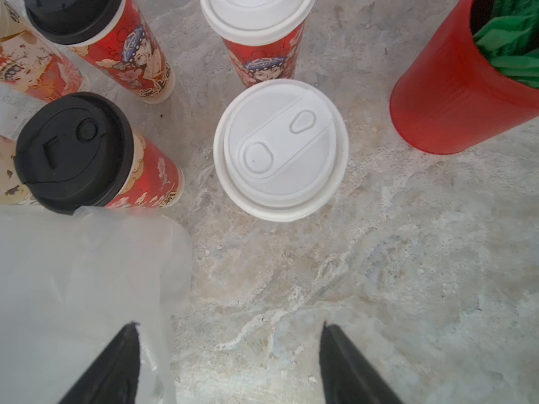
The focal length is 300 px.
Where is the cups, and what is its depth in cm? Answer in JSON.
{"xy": [282, 149], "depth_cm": 18.8}
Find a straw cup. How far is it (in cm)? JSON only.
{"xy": [470, 92], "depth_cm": 22.4}
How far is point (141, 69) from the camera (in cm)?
32.7
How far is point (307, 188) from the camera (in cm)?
18.8
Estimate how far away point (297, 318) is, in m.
0.335
